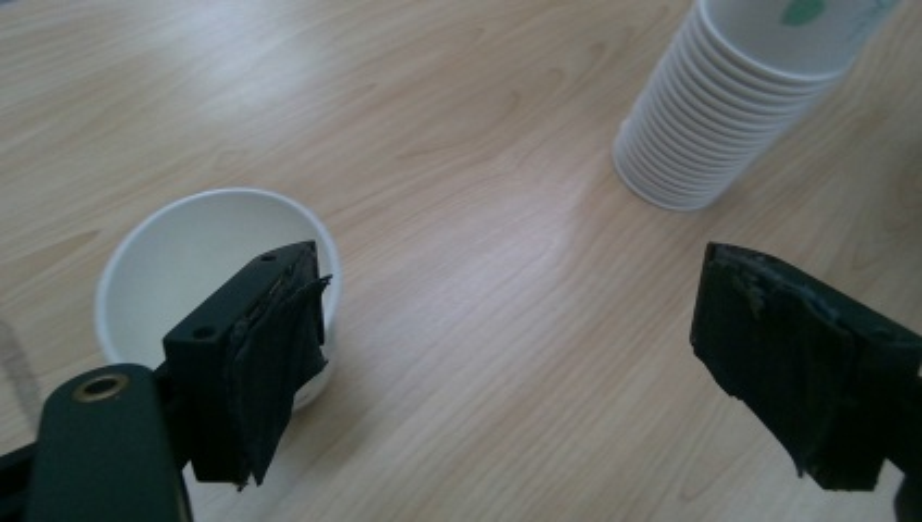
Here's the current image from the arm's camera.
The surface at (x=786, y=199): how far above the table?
Measured up from the table, the surface at (x=786, y=199) is at 0.0 cm.

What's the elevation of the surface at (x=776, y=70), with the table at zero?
Relative to the table, the height of the surface at (x=776, y=70) is 10.0 cm.

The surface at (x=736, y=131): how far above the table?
Measured up from the table, the surface at (x=736, y=131) is at 6.7 cm.

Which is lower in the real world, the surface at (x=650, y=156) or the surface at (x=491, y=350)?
The one that's lower is the surface at (x=491, y=350).

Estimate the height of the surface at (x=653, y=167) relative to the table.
Relative to the table, the height of the surface at (x=653, y=167) is 2.4 cm.

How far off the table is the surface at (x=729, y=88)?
The surface at (x=729, y=88) is 8.6 cm above the table.

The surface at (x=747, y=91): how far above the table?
Relative to the table, the height of the surface at (x=747, y=91) is 8.8 cm.

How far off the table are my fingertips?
The tool tip's height over the table is 12.2 cm.

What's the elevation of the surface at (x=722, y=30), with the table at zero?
Relative to the table, the height of the surface at (x=722, y=30) is 10.2 cm.

